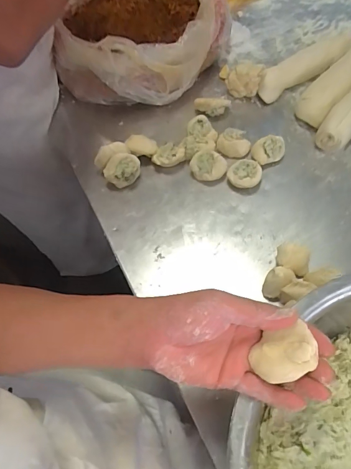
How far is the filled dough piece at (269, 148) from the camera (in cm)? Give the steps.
Opposite edges: (250, 150), (285, 150)
Real span ~ 5.6 cm
Span in pixels = 285 - 250 = 35 px
Focal length ~ 360 px
Distance = focal length * real span / span in pixels = 360 * 5.6 / 35 = 57.6 cm
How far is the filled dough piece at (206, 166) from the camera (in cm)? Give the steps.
Opposite edges: (189, 165), (227, 165)
Real span ~ 6.0 cm
Span in pixels = 227 - 189 = 38 px
Distance = focal length * real span / span in pixels = 360 * 6.0 / 38 = 56.8 cm
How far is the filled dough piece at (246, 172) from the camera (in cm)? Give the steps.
Opposite edges: (226, 174), (262, 174)
Real span ~ 5.6 cm
Span in pixels = 262 - 226 = 36 px
Distance = focal length * real span / span in pixels = 360 * 5.6 / 36 = 56.0 cm
